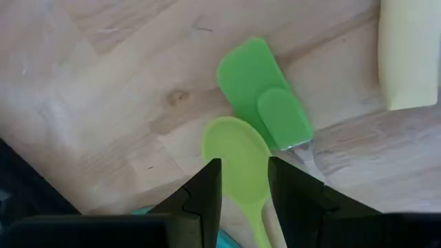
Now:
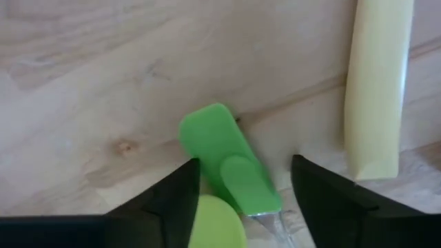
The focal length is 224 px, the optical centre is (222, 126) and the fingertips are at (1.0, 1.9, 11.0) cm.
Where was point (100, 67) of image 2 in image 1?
[154, 30]
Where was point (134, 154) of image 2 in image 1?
[185, 103]
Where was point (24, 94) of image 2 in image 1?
[99, 58]
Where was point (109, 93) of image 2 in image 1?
[162, 52]
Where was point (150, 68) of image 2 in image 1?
[195, 23]
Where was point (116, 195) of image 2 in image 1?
[172, 140]
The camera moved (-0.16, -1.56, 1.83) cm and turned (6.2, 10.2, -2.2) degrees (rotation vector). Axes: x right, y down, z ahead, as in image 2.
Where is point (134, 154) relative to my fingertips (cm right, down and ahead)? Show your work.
In image 1: (185, 103)
Lens distortion: small
With the camera's turn undone = (185, 103) rotated by (-6.2, -10.2, 2.2) degrees = (143, 125)
Shift in y = 125 − 154 = -29 px
Pixels from centre = 125 − 126 = -1 px
Depth = (focal length × move down − pixels from centre × move ahead) ÷ shift = (224 × (-1.56) − (-1) × 1.83) ÷ (-29) = (-349.44 − (-1.83)) ÷ (-29) = -347.61 ÷ (-29) = 12.0 cm
Right of the camera = (x − centre x) × depth ÷ focal length = (134 − 222) × 12.0 ÷ 224 = -4.7 cm
Down from the camera = (y − centre y) × depth ÷ focal length = (154 − 126) × 12.0 ÷ 224 = 1.5 cm
From the fingertips = (right, down, depth) − fingertips = (-4.7, 1.5, 12.0) − (1.0, 1.9, 11.0) = (-5.7, -0.4, 1.0) cm
Is that point where the fingertips would close? no
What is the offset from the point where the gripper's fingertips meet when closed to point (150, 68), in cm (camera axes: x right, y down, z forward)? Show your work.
In image 1: (195, 23)
Lens distortion: small
With the camera's turn undone = (195, 23) rotated by (-6.2, -10.2, 2.2) degrees = (159, 46)
Shift in y = 46 − 68 = -22 px
Pixels from centre = 46 − 126 = -80 px
Depth = (focal length × move down − pixels from centre × move ahead) ÷ shift = (224 × (-1.56) − (-80) × 1.83) ÷ (-22) = (-349.44 − (-146.4)) ÷ (-22) = -203.04 ÷ (-22) = 9.2 cm
Right of the camera = (x − centre x) × depth ÷ focal length = (150 − 222) × 9.2 ÷ 224 = -3.0 cm
Down from the camera = (y − centre y) × depth ÷ focal length = (68 − 126) × 9.2 ÷ 224 = -2.4 cm
From the fingertips = (right, down, depth) − fingertips = (-3.0, -2.4, 9.2) − (1.0, 1.9, 11.0) = (-4.0, -4.3, -1.8) cm
Is that point where the fingertips would close? no
